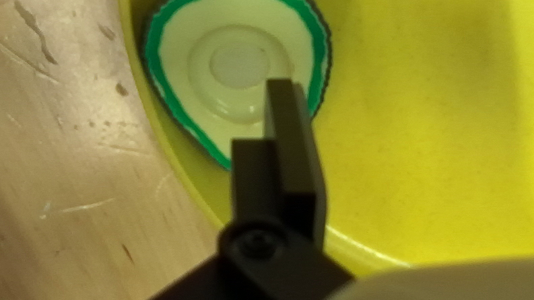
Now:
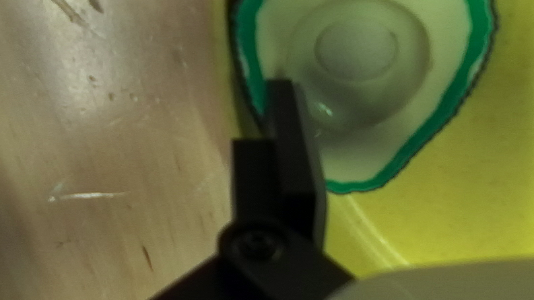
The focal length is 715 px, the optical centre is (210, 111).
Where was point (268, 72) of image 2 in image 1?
[177, 91]
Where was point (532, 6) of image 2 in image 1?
[373, 11]
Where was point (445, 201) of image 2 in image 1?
[348, 170]
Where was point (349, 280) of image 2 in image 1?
on the gripper
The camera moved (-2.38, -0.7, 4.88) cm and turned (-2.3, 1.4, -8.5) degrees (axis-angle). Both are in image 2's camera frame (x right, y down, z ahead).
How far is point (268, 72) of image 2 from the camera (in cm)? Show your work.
In image 1: (177, 91)
Lens distortion: small
Without the rotation = (177, 91) rotated by (2.3, -1.4, 8.5) degrees = (165, 56)
Shift in x = 165 - 268 = -103 px
Pixels from centre = 165 - 210 = -45 px
Depth = (focal length * move right - pixels from centre * move ahead) / shift = (715 * (-2.38) - (-45) * 4.88) / (-103) = (-1701.7 - (-219.6)) / (-103) = -1482.1 / (-103) = 14.4 cm
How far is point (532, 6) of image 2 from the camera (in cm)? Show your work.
In image 1: (373, 11)
Lens distortion: small
Without the rotation = (373, 11) rotated by (2.3, -1.4, 8.5) degrees = (371, 6)
Shift in x = 371 - 532 = -161 px
Pixels from centre = 371 - 210 = 161 px
Depth = (focal length * move right - pixels from centre * move ahead) / shift = (715 * (-2.38) - 161 * 4.88) / (-161) = (-1701.7 - 785.68) / (-161) = -2487.38 / (-161) = 15.4 cm
